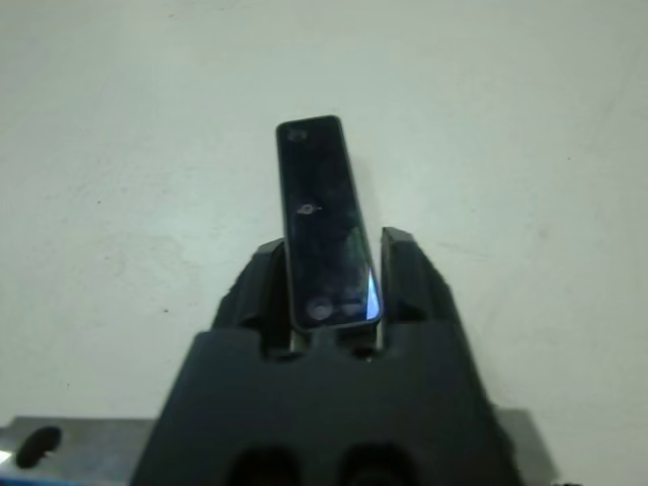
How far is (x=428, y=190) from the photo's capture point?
0.437 ft

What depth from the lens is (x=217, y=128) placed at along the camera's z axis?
15.3 centimetres

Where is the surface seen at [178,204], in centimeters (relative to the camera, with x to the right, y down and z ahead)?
(-7.2, -2.6, 13.8)

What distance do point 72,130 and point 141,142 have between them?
0.150 ft

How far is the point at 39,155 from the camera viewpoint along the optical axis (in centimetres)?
15.6

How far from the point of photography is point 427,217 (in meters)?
0.129

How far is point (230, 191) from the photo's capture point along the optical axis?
13.9 cm

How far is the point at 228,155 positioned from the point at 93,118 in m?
0.086

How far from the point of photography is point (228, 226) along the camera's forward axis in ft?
0.434

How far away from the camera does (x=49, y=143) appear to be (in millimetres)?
159

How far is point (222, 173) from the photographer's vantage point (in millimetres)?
143

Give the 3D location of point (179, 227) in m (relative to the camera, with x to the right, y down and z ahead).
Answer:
(-0.069, -0.015, 0.134)

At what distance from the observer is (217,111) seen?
0.516ft

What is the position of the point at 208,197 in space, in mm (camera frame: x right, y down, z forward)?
(-58, -29, 138)
